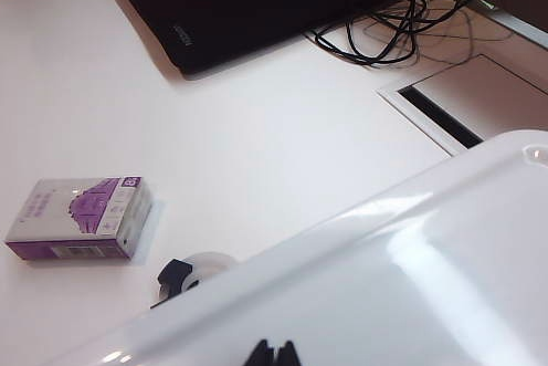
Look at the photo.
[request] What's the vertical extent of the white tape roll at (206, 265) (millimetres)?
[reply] 16
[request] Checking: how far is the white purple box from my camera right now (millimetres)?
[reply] 326
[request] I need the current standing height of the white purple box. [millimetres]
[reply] 29
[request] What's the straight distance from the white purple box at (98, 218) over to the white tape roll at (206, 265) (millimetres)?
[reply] 79
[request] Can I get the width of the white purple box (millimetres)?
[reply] 56
